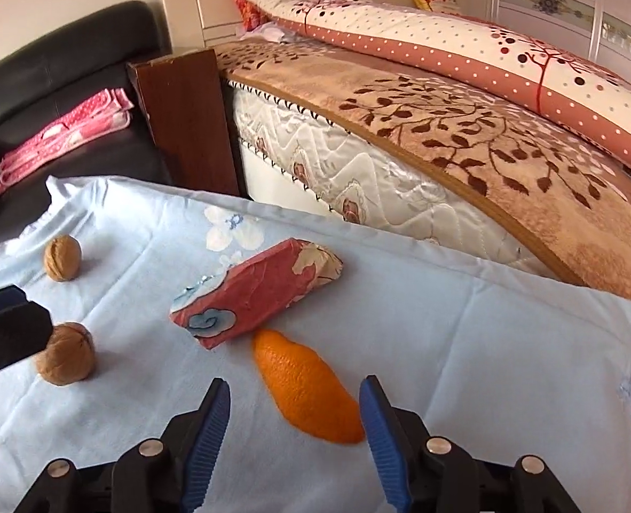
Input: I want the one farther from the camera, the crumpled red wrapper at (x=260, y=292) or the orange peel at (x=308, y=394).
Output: The crumpled red wrapper
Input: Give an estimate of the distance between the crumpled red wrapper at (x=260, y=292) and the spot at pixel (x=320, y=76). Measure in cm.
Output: 48.8 cm
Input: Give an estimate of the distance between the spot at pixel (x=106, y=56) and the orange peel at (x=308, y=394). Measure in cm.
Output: 123.3 cm
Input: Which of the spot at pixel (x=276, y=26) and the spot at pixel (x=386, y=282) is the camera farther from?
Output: The spot at pixel (x=276, y=26)
